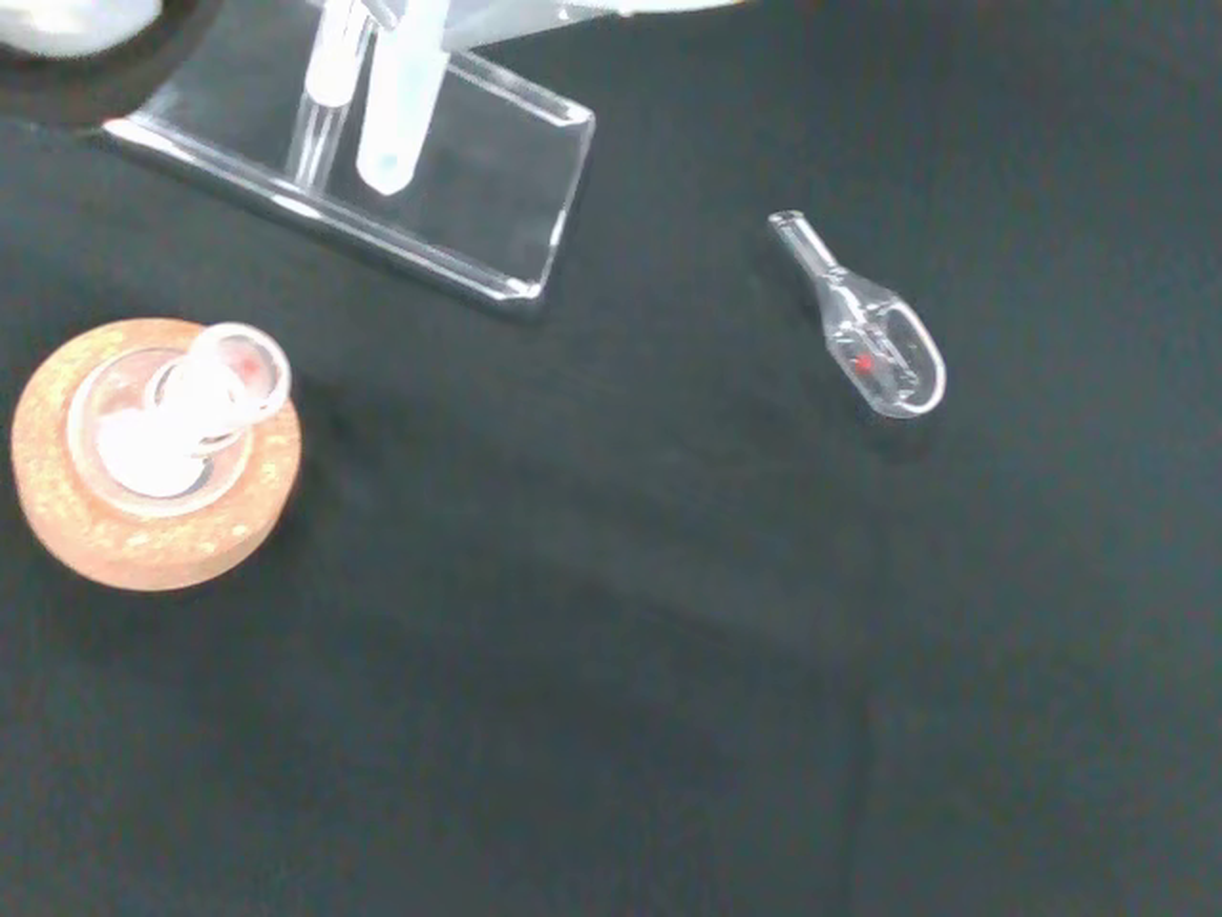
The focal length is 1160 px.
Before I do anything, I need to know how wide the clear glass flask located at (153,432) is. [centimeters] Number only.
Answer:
4.9
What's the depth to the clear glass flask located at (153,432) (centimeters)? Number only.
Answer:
33.3
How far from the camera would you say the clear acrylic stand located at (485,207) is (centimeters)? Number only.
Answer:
46.0
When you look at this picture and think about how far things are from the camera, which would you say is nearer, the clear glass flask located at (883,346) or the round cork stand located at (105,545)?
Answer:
round cork stand
